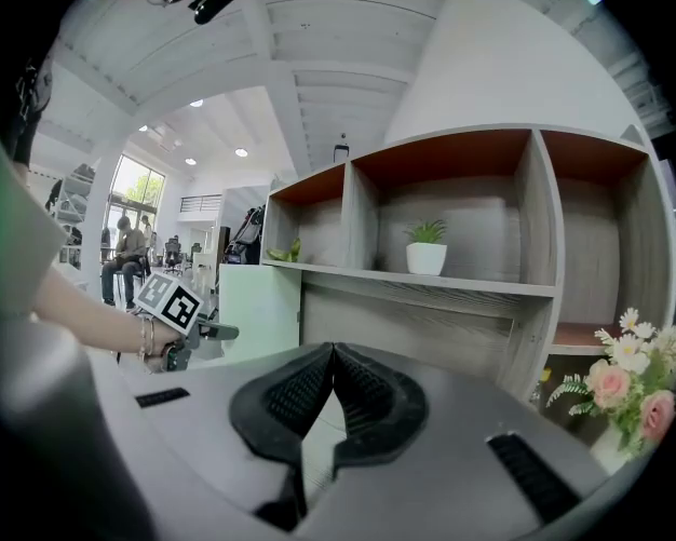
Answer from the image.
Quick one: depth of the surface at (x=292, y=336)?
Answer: 0.51m
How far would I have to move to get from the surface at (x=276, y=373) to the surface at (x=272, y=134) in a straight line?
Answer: 4.87m
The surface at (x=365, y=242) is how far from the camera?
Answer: 0.33m
